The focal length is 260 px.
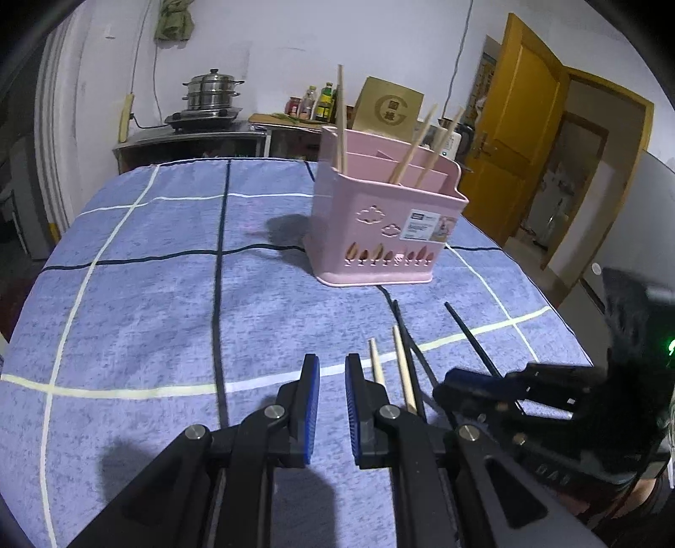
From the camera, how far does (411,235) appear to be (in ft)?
0.80

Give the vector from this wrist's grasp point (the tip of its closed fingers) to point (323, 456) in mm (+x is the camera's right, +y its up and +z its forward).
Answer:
(-7, -66, 9)

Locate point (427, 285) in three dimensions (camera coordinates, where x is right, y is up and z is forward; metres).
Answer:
(0.109, 0.012, 0.293)

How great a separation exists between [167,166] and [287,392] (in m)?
0.54

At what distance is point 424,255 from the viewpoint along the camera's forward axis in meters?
0.27

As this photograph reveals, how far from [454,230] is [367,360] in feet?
1.18

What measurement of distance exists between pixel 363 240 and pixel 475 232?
36.4 centimetres

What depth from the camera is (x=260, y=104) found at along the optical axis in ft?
3.79

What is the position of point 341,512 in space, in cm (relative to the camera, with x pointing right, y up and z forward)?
(0.4, -12.9, 11.3)

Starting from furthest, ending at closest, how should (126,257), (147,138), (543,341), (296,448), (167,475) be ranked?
1. (147,138)
2. (543,341)
3. (126,257)
4. (296,448)
5. (167,475)

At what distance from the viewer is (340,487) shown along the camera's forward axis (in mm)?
126

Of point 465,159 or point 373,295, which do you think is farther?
point 465,159

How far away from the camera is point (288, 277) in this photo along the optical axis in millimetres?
249

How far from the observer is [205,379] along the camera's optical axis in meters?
0.16

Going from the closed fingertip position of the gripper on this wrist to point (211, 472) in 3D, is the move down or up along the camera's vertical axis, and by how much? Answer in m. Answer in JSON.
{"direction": "down", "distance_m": 0.019}

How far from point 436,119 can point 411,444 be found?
1.93m

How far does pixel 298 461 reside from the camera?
6.8 cm

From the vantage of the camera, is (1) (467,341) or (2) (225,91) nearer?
(1) (467,341)

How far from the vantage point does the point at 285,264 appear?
10.35 inches

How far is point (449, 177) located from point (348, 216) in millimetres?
145

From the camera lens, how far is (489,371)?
0.21 metres

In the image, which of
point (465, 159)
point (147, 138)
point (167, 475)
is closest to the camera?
point (167, 475)

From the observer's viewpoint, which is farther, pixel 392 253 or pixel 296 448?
pixel 392 253

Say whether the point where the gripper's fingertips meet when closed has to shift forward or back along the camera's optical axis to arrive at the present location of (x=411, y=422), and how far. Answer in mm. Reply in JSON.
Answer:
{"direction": "back", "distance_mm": 58}

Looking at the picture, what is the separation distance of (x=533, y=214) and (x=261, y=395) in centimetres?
404.7

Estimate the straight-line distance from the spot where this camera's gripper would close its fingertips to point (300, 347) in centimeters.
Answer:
7.0

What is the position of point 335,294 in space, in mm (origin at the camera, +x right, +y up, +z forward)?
(0, 1, 246)
